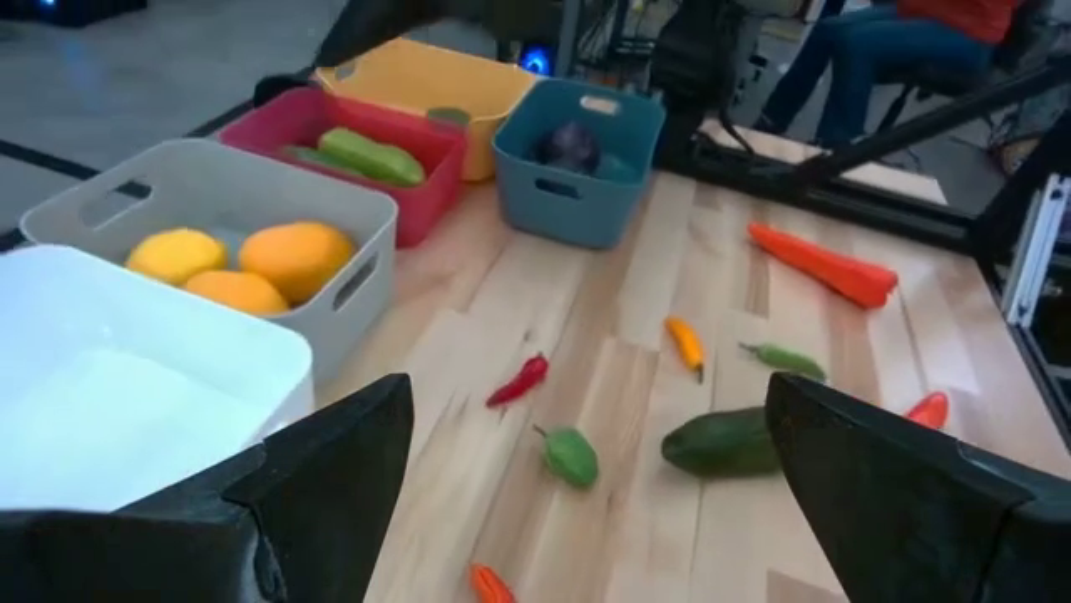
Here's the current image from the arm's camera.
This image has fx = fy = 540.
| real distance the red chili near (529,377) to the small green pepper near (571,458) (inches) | 3 |
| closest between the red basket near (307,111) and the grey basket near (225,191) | grey basket |
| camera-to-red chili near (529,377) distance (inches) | 15 |
